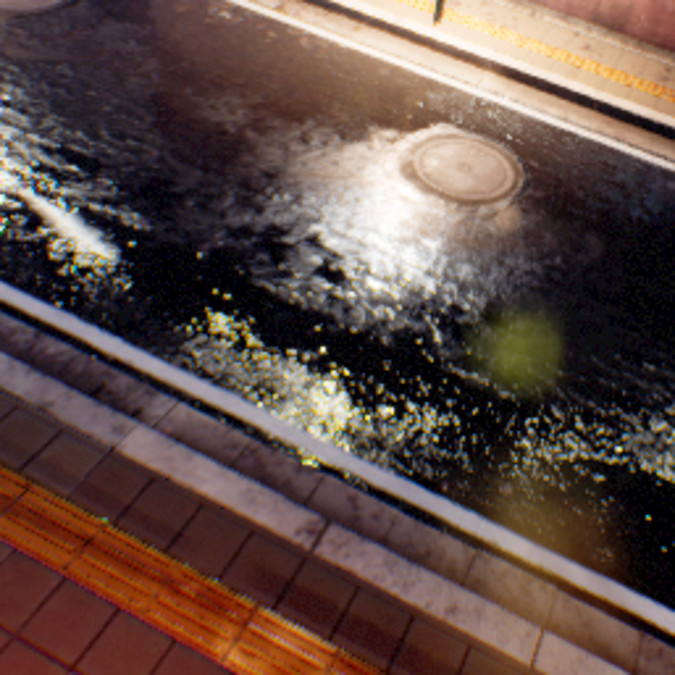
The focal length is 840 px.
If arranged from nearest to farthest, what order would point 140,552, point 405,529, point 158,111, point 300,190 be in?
point 140,552 < point 405,529 < point 300,190 < point 158,111

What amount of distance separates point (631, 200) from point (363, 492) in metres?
4.43

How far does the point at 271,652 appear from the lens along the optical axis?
4995 mm

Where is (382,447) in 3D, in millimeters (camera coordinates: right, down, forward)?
(351, 692, 6126)

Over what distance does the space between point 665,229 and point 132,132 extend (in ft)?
17.5

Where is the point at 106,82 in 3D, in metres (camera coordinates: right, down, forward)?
(-2.34, -2.67, 8.86)

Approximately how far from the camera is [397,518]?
5.77 m

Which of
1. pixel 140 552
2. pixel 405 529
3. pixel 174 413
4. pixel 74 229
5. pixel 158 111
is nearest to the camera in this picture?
pixel 140 552

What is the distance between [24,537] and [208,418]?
4.20 ft

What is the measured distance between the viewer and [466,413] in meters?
6.37

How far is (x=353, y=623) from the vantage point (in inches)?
201

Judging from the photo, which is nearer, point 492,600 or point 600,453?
point 492,600

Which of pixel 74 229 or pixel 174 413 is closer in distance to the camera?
pixel 174 413

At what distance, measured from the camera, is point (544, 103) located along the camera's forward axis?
949 cm

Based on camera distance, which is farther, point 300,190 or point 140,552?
point 300,190

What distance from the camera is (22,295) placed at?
682 cm

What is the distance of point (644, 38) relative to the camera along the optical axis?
10420mm

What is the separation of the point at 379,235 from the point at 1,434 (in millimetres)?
3303

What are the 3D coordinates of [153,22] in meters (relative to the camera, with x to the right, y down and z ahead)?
(-2.14, -3.73, 9.84)

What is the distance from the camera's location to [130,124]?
8.40m

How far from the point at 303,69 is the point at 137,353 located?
4.38 metres

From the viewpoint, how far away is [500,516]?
5832 millimetres

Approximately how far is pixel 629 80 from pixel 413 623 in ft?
24.0
